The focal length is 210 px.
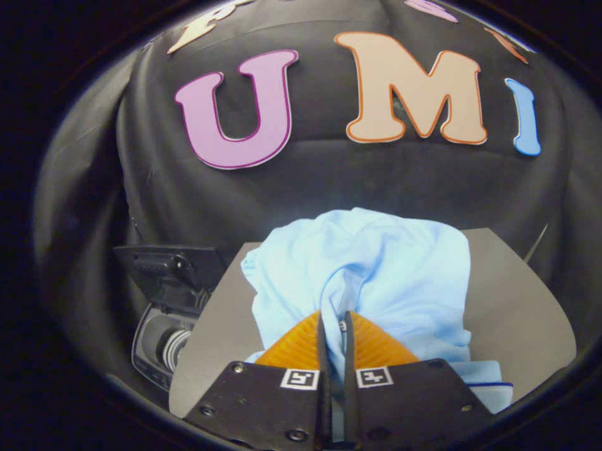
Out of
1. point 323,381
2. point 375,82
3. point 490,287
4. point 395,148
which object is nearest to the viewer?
point 323,381

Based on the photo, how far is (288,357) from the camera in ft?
0.273

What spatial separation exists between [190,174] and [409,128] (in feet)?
1.652

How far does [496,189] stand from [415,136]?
26.5 centimetres

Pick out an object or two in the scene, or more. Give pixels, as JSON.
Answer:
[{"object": "washing machine", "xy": [167, 313]}, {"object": "light blue shirt", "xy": [365, 275]}, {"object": "grey table", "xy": [515, 313]}]

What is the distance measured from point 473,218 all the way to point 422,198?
16.3 centimetres

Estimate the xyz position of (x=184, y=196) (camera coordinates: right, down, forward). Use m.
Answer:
(-0.322, -0.092, 0.493)

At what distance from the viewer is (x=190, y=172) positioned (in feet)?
1.493

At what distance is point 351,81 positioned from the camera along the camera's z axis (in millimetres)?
268

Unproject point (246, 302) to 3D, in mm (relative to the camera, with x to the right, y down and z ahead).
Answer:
(-59, 89, 193)

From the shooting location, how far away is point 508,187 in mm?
300

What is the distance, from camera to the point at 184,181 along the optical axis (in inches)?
18.53

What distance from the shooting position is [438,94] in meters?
0.235

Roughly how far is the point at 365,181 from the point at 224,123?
33.4 centimetres

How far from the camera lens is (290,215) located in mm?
466

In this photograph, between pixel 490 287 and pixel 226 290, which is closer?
pixel 490 287

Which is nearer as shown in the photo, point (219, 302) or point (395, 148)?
point (219, 302)

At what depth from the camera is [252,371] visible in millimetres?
65
